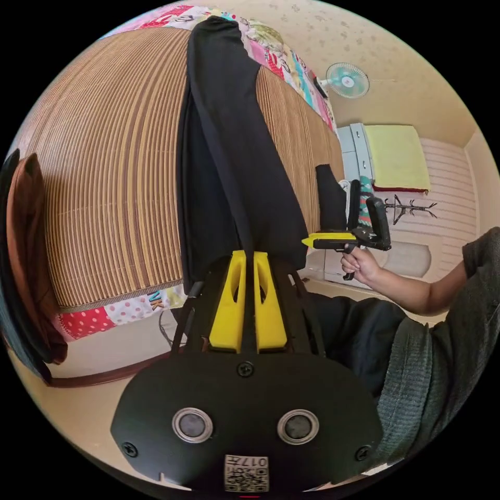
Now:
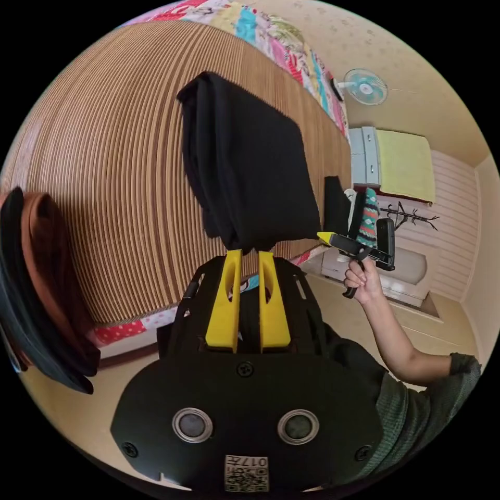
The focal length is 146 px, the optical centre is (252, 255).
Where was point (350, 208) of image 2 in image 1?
[346, 198]
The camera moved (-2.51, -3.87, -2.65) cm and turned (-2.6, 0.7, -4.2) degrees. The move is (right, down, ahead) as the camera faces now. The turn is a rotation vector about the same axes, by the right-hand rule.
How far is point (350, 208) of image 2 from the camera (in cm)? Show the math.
In image 1: (346, 198)
Lens distortion: too large to triangulate
Depth by eye ~ 68.3 cm
